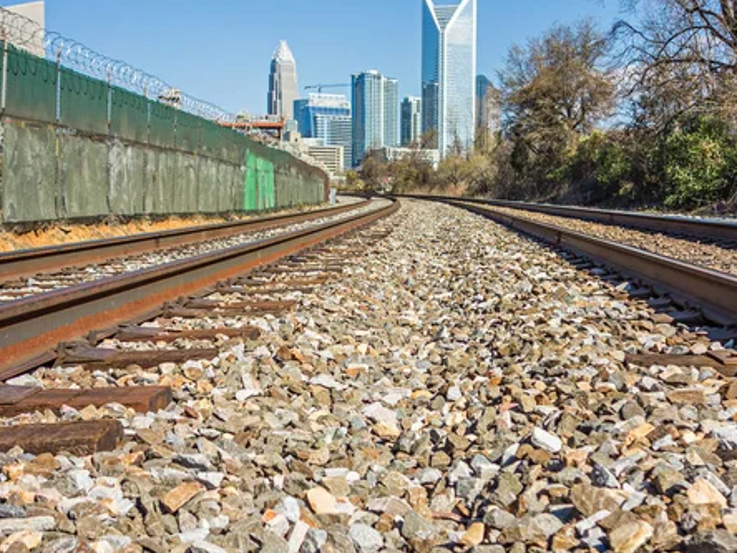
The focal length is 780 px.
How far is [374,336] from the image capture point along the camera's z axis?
212 inches

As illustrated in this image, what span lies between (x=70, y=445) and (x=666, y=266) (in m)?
5.31

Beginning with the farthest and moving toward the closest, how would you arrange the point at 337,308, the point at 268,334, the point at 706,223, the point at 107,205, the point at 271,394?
the point at 107,205 > the point at 706,223 > the point at 337,308 > the point at 268,334 > the point at 271,394

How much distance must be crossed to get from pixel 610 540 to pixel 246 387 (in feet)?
7.14

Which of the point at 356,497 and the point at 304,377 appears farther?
the point at 304,377

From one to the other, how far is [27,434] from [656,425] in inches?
94.9

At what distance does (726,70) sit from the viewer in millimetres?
24702

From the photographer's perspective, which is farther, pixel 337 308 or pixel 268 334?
pixel 337 308

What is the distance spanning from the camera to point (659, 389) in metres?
3.57

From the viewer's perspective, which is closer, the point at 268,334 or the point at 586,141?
the point at 268,334

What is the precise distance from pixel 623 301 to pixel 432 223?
46.1ft

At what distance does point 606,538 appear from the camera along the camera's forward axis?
2206 millimetres

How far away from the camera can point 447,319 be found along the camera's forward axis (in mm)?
5959

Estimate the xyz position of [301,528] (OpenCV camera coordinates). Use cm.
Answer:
(-21, 77, 238)

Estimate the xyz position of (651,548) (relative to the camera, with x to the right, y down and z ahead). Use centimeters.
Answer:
(79, 76, 212)

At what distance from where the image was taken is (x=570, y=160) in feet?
135

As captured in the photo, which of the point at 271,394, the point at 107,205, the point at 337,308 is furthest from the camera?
the point at 107,205

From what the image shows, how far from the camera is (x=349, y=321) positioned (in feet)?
19.0

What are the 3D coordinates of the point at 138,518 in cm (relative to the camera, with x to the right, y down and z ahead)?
(-70, 74, 239)

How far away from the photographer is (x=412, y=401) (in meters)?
3.90

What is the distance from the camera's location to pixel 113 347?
15.2ft

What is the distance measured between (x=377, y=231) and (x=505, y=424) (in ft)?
42.0

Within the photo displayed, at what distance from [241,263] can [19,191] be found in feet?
18.6
